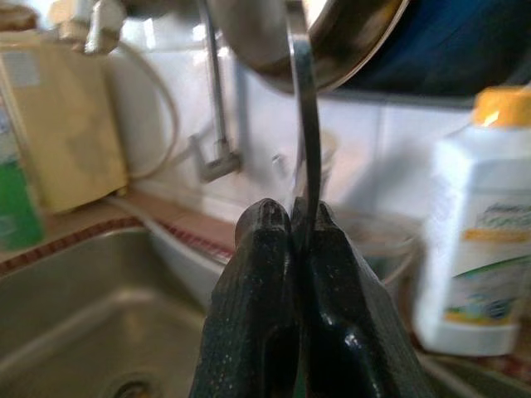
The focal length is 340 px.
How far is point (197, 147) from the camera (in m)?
0.453
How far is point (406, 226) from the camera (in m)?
0.367
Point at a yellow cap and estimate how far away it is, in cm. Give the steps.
Pixel: (502, 107)
Edge pixels: (501, 87), (501, 126)
Size in the image = 126 − 87 = 39 px
True size ≈ 2.9 cm
Distance from the camera = focal length × true size ÷ size in the image = 340 × 2.9 ÷ 39 = 25.3 cm
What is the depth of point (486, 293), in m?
0.268
